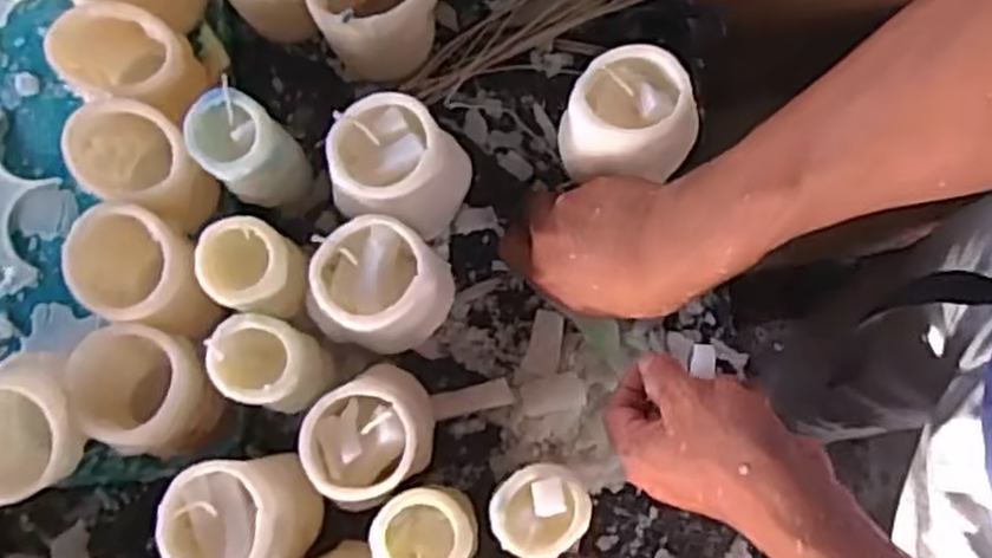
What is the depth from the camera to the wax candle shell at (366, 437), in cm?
52.0
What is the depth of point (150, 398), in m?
0.50
